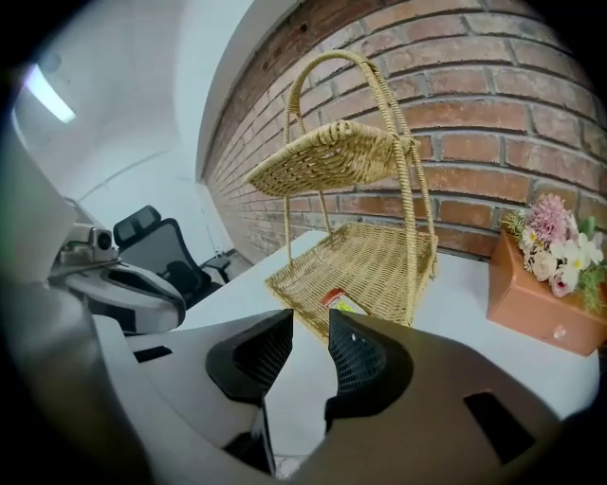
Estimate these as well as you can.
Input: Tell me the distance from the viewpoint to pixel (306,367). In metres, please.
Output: approximately 0.151 metres
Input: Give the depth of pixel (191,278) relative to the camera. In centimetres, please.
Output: approximately 83.0 centimetres
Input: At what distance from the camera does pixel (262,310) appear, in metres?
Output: approximately 0.257 metres
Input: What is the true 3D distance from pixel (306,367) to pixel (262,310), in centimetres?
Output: approximately 14.1 centimetres
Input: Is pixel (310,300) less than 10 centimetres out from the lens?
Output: no
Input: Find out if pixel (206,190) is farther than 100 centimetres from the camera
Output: yes
